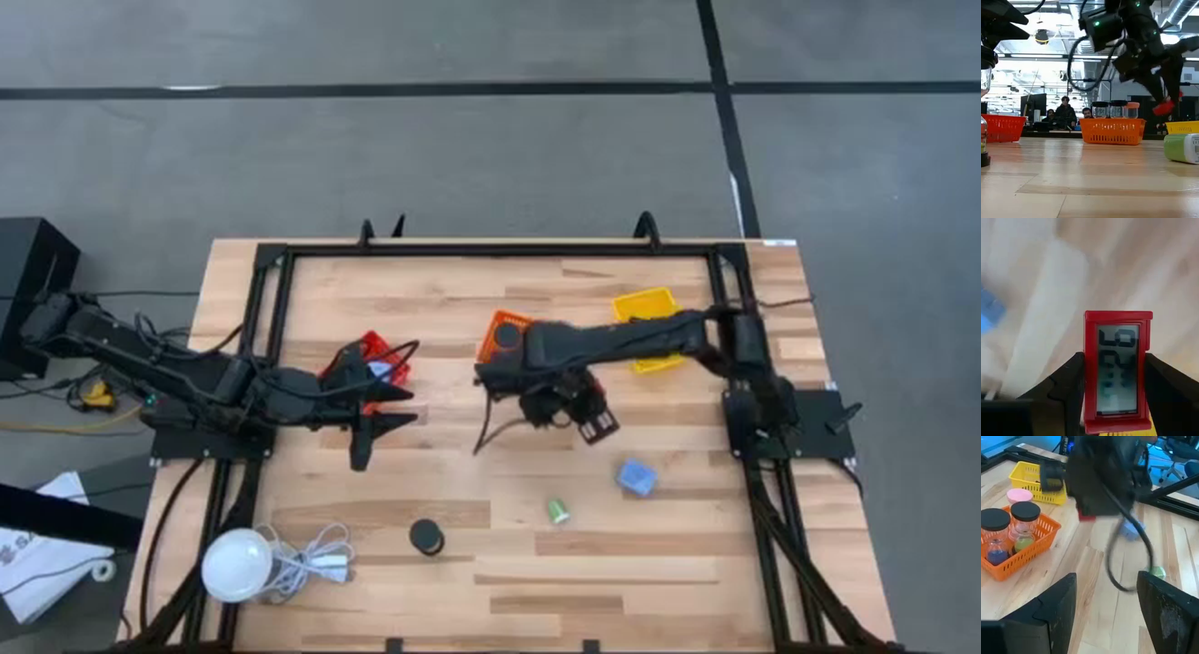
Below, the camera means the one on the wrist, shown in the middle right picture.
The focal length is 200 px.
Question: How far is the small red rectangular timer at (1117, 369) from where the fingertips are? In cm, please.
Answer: 1.0 cm

